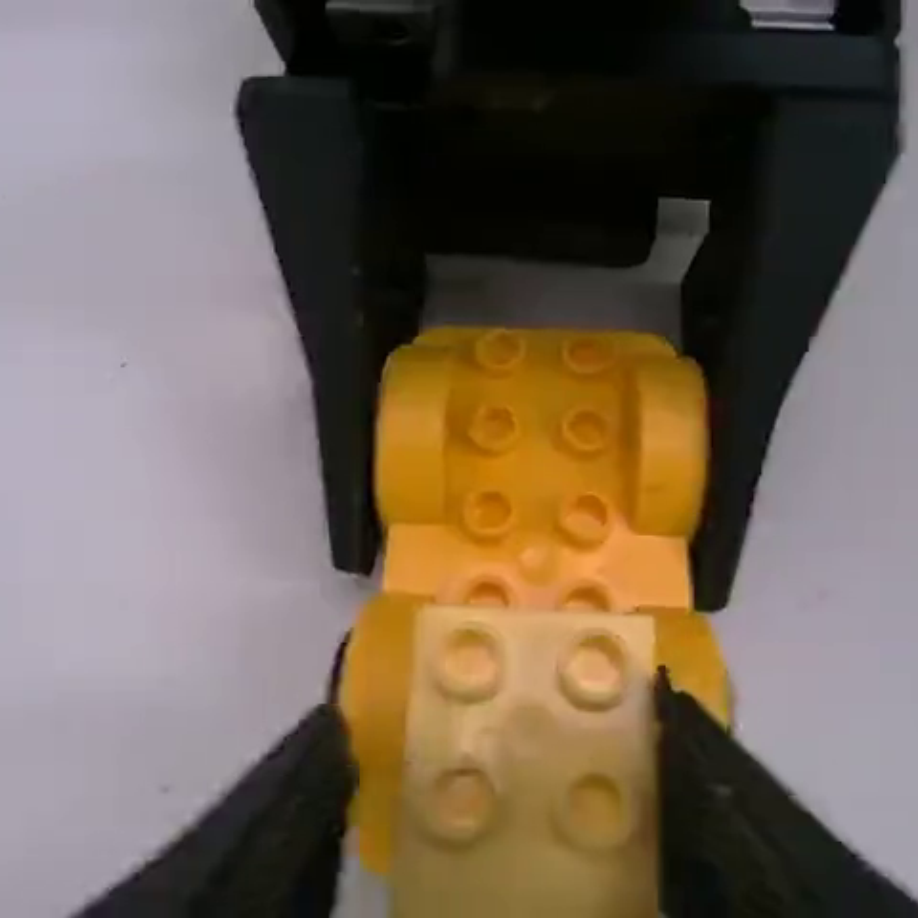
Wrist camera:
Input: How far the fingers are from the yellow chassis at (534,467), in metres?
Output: 0.05 metres
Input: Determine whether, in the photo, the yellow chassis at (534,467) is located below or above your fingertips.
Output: above
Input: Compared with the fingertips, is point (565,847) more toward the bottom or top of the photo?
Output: bottom
